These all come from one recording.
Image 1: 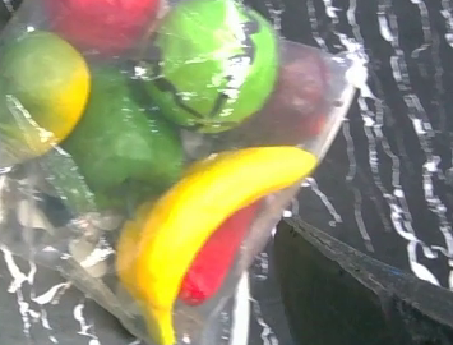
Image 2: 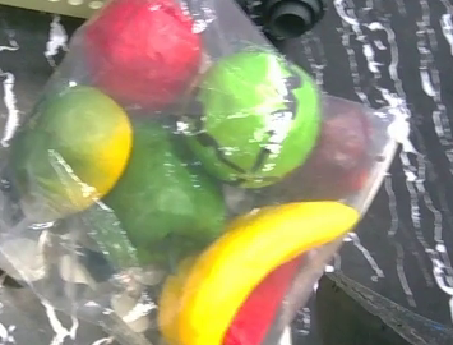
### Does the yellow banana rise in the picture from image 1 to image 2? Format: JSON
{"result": "no"}

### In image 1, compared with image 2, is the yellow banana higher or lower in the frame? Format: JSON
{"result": "higher"}

